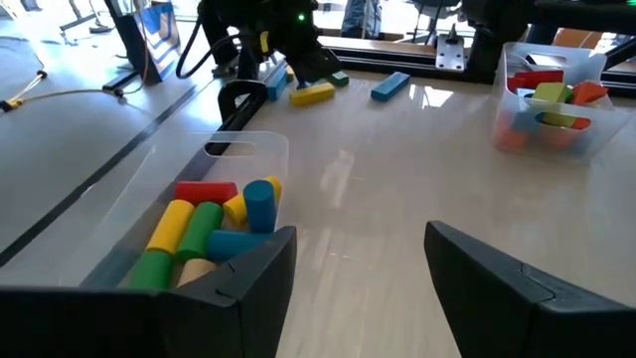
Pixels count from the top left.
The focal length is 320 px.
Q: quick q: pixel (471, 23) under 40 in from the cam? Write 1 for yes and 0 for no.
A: 1
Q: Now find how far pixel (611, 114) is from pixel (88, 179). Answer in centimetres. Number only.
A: 210.1
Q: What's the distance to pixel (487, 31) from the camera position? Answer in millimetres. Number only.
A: 532
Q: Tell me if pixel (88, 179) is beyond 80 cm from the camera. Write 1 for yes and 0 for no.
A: 1
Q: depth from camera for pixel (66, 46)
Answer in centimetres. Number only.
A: 313.2
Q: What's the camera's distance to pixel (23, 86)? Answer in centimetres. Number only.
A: 253.6
